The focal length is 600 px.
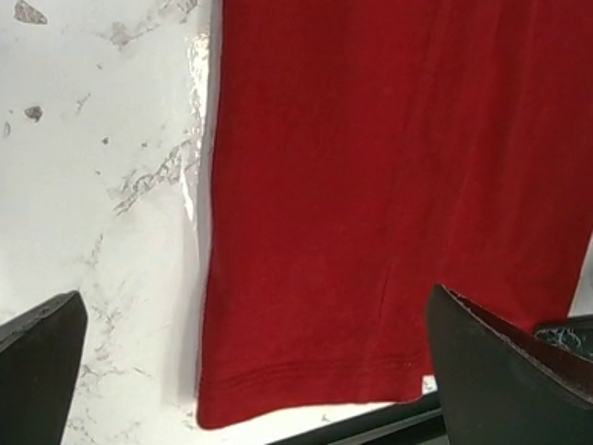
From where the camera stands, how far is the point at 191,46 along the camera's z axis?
22.5 centimetres

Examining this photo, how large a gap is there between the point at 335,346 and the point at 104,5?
0.185 metres

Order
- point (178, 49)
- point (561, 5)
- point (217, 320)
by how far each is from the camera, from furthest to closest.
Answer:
point (561, 5) → point (217, 320) → point (178, 49)

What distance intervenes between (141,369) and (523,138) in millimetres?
216

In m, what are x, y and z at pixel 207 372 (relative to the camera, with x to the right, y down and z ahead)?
(-0.041, 0.067, 0.268)

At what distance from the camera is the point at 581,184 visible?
1.106 feet

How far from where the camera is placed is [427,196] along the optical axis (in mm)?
291

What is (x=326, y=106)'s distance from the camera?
25.5 cm

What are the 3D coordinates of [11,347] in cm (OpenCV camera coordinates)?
(-5.0, 2.2, 10.2)

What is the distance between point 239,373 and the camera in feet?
0.903

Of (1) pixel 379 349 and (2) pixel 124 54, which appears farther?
(1) pixel 379 349

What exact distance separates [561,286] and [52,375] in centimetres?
31.0

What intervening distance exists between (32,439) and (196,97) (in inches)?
5.99

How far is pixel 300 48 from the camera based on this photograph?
24.2cm

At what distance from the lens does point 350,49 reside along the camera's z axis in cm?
25.1

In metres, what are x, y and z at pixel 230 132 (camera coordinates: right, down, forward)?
(-0.027, -0.036, 0.241)

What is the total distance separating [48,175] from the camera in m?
0.218

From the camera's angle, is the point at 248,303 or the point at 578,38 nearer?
the point at 248,303

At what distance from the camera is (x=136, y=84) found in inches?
8.72

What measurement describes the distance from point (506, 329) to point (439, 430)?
10.77 inches

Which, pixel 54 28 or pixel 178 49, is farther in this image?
pixel 178 49

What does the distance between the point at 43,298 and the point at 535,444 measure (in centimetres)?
19.7

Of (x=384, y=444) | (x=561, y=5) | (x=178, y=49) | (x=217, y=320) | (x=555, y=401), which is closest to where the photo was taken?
(x=555, y=401)
